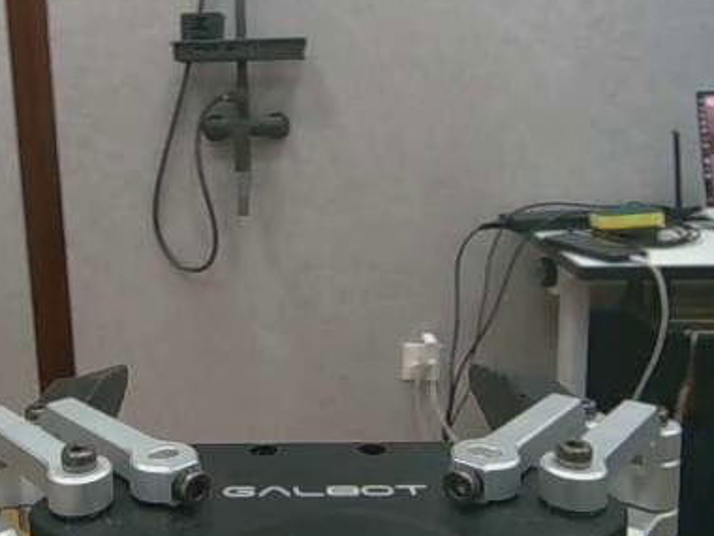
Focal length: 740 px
Prompt: Say which is more distant from the camera: the surface at <558, 83> or the surface at <585, 252>. Answer in a sentence.
Response: Between the surface at <558, 83> and the surface at <585, 252>, the more distant from the lens is the surface at <558, 83>.

Prompt: From the camera, how far is the surface at <325, 392>? Roughly is fine. Answer in a sentence.
Response: From where the picture was taken, the surface at <325, 392> is about 1.8 metres away.

Prompt: How far into the scene is the surface at <136, 98>, counting from the camera? Roughly is fine. Answer in a sentence.
Response: In camera coordinates, the surface at <136, 98> has a depth of 1.6 metres.

Prompt: How far away from the viewer does the surface at <262, 200> sit? Roughly is fine. Answer in a sentence.
Response: Seen from the camera, the surface at <262, 200> lies at a depth of 1.7 metres.

Prompt: What's the depth of the surface at <391, 46> in this frame? Roughly is fine. Answer in a sentence.
Response: The camera is separated from the surface at <391, 46> by 1.6 metres.

